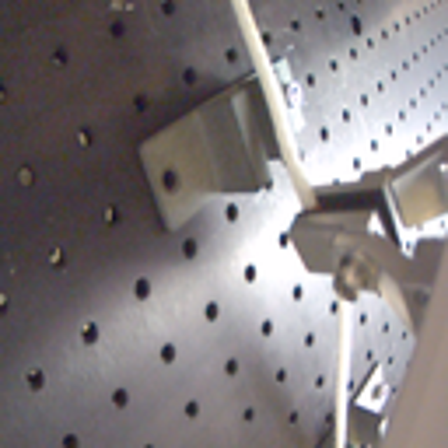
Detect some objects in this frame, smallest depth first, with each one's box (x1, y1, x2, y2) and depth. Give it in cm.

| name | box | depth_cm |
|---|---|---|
| metal bracket | [140, 60, 301, 231] | 14.3 |
| metal bracket | [318, 364, 392, 448] | 21.5 |

